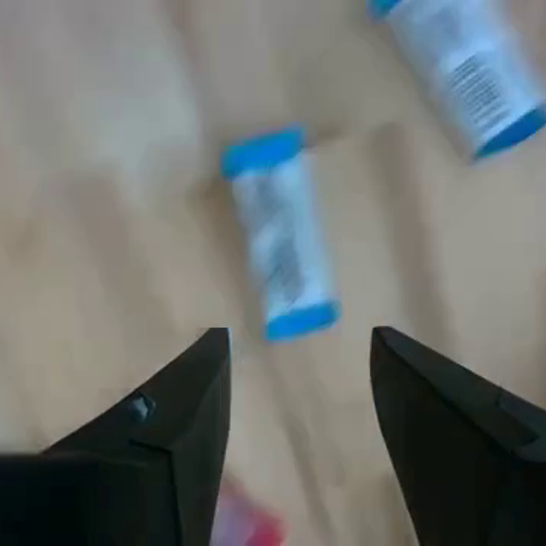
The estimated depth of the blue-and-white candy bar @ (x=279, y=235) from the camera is 22.2 cm.
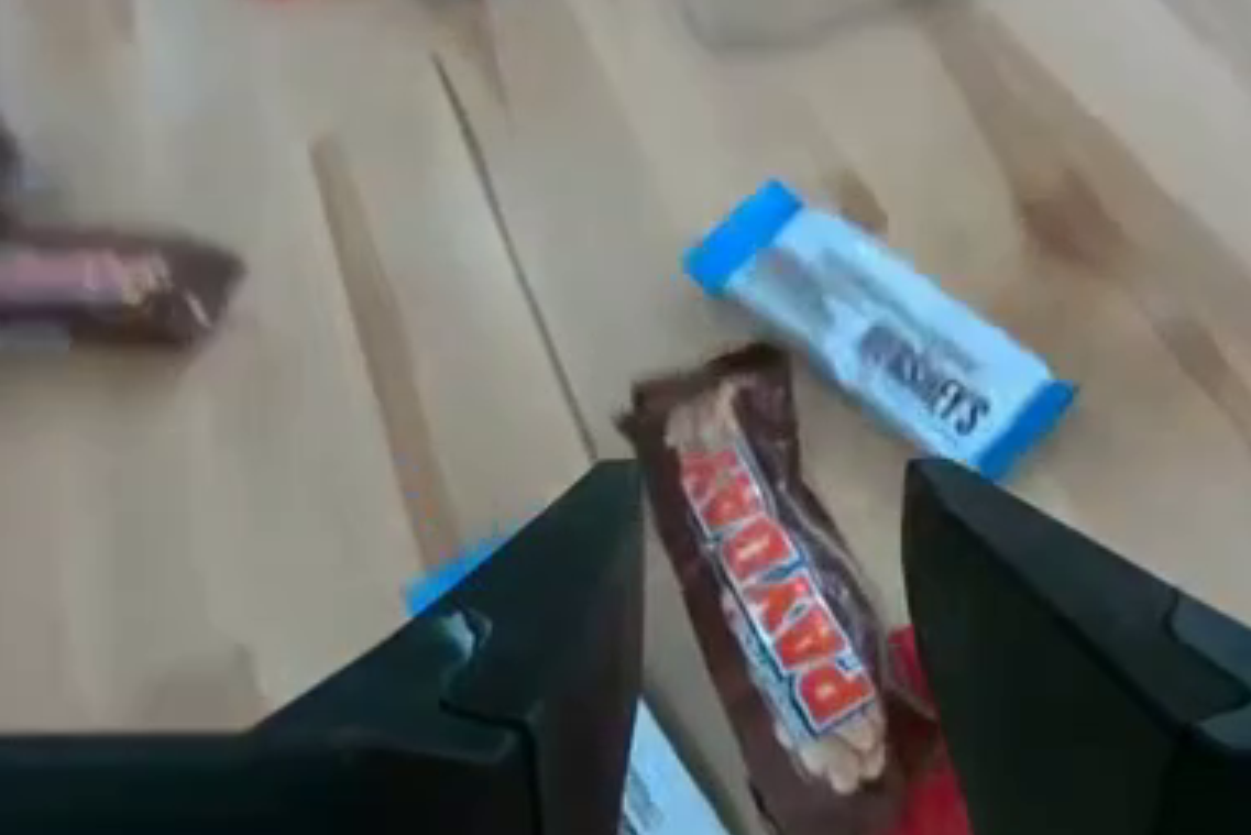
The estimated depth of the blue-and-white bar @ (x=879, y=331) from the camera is 23.0 cm.
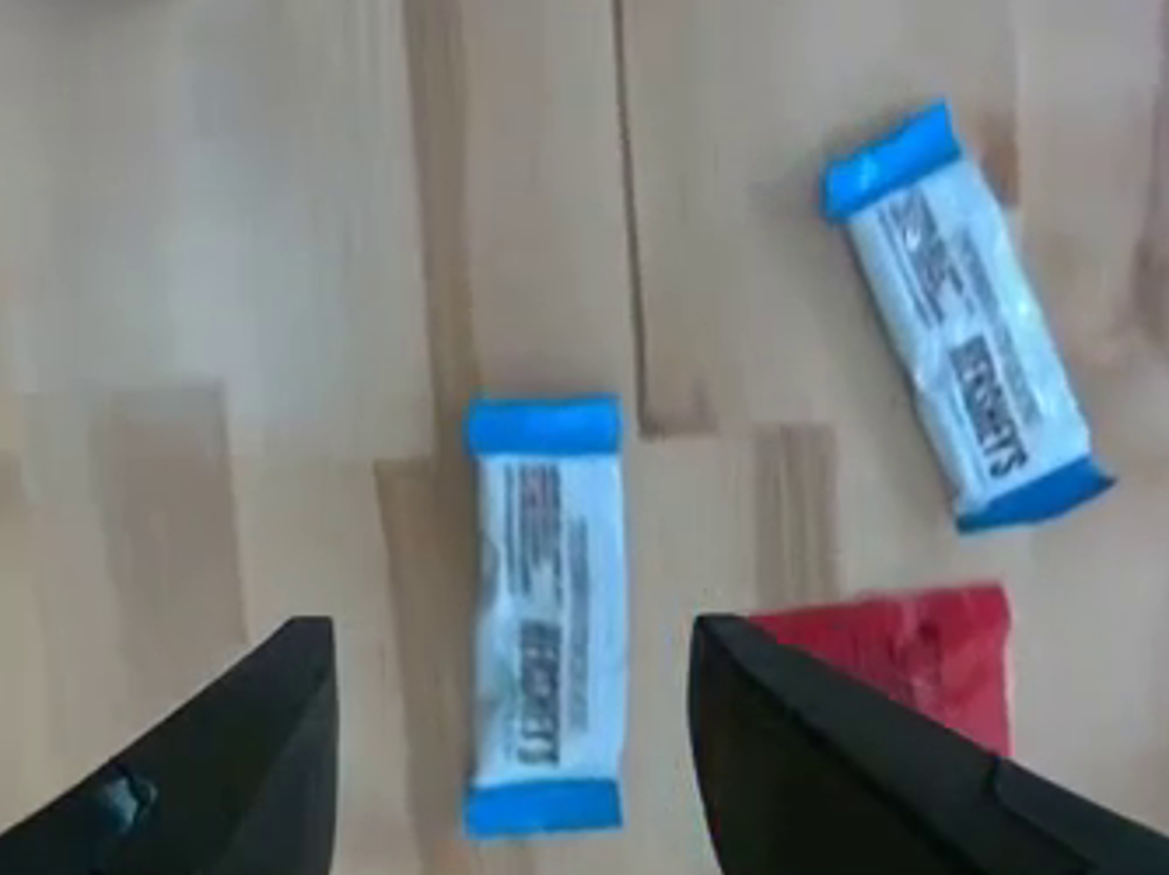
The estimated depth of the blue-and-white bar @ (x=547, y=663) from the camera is 23.8 cm.
